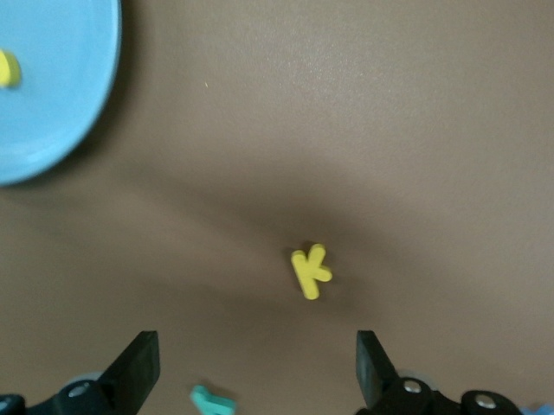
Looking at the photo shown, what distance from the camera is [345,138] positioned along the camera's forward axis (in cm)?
20.2

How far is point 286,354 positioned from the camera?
241 mm

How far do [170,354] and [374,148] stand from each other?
20.5cm

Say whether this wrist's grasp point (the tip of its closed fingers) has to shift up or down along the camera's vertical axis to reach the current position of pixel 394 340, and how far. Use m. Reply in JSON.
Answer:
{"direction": "down", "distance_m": 0.028}

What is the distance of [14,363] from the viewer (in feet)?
0.856

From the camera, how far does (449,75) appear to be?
18.9 cm

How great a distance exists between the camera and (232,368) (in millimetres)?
248

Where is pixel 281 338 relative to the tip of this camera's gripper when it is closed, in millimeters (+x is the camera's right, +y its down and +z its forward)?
(12, 28, 74)

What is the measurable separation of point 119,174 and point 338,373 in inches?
8.11

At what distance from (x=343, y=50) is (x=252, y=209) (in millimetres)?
109

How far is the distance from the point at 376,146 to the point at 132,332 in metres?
0.216

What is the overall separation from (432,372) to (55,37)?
0.325m

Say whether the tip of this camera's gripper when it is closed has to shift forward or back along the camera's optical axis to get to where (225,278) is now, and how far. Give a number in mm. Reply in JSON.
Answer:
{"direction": "forward", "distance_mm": 66}

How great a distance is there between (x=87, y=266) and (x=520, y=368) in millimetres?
310

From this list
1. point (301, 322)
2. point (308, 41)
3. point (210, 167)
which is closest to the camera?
point (308, 41)

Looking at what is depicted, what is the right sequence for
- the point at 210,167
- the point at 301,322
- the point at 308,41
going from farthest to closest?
the point at 301,322 > the point at 210,167 > the point at 308,41

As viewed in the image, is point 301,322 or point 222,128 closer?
point 222,128

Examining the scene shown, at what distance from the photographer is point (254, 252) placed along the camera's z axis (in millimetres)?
224

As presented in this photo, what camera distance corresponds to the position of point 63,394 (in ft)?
0.332

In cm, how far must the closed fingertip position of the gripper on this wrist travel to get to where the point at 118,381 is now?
6.8

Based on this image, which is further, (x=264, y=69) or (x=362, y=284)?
(x=362, y=284)

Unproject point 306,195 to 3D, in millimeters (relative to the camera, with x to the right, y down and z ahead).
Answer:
(17, -10, 212)

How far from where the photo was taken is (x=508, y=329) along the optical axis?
0.224m

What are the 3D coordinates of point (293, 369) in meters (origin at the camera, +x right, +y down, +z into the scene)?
(0.010, 0.116, 0.244)

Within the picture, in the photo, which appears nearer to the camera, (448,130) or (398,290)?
(448,130)

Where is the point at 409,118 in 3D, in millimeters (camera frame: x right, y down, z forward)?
(77, -55, 196)

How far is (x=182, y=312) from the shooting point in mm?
239
